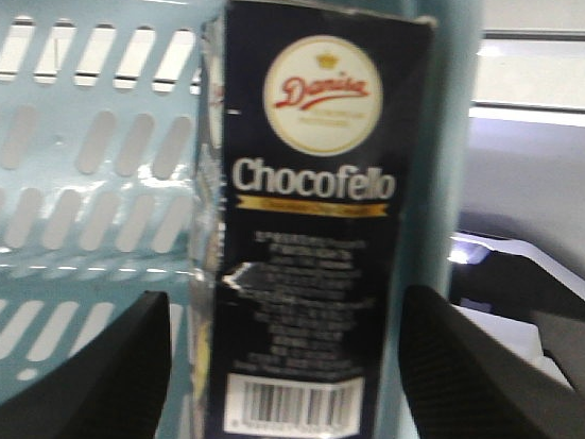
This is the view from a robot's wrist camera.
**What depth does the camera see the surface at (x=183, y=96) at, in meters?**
0.249 m

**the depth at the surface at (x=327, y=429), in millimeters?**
114 mm

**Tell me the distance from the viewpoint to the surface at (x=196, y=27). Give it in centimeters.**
23.1 cm

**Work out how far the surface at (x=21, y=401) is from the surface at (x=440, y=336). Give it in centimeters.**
6.9 cm

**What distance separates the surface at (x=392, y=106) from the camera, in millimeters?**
95 mm

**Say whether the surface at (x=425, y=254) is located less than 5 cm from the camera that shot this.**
no

